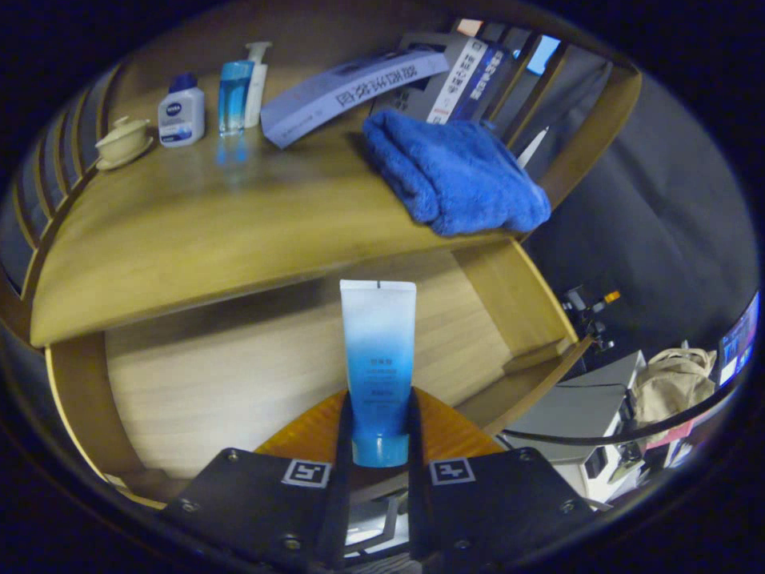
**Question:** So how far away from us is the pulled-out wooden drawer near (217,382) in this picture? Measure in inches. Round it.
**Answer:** approx. 8in

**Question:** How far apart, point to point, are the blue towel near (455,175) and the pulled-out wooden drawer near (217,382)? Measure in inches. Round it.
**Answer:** approx. 12in

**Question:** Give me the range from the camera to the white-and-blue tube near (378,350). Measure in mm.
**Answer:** approx. 121mm

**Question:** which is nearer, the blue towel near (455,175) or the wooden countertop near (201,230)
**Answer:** the wooden countertop

